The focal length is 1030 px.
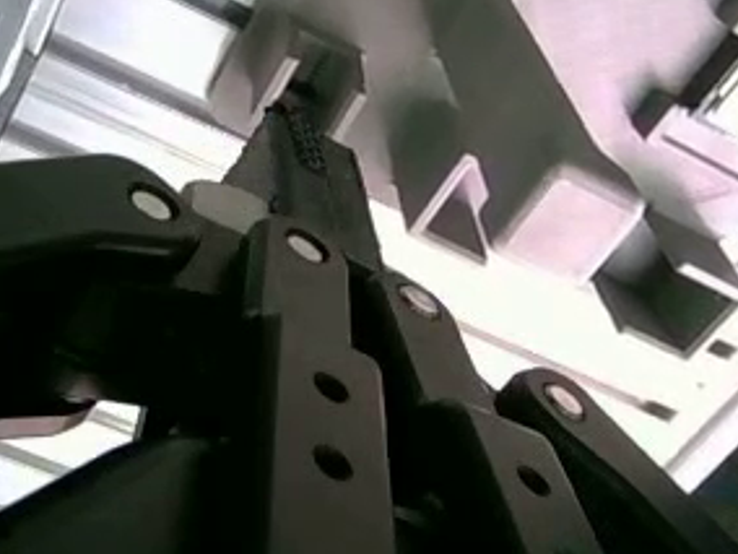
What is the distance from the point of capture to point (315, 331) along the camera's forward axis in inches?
4.21

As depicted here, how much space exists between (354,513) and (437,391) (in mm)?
35

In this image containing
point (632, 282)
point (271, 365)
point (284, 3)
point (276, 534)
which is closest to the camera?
point (276, 534)

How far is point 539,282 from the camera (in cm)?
44.3

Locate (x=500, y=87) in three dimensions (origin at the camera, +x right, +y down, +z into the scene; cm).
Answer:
(3.8, -5.6, 31.0)

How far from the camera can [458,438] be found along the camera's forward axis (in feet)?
0.346

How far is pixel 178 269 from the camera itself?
0.116 m

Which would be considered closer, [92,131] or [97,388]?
[97,388]

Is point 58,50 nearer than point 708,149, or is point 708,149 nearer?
point 58,50

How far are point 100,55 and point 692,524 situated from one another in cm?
30.3

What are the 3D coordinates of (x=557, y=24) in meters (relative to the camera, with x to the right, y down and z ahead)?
(0.065, -0.089, 0.372)

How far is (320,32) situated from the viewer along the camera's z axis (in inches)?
14.38

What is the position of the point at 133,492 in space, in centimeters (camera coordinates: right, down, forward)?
(-1.9, 1.8, 8.3)

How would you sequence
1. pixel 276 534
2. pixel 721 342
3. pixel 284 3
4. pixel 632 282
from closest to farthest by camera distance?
pixel 276 534 → pixel 284 3 → pixel 632 282 → pixel 721 342

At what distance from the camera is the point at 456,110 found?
0.379 meters

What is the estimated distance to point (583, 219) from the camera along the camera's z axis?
0.252m

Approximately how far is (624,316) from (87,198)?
32.8cm

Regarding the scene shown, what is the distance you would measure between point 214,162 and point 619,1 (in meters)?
0.157

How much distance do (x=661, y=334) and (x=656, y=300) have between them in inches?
0.82

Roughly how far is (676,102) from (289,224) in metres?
0.287

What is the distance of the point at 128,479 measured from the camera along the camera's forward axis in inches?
3.31

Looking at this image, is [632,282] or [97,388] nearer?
[97,388]

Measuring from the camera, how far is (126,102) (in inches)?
14.93
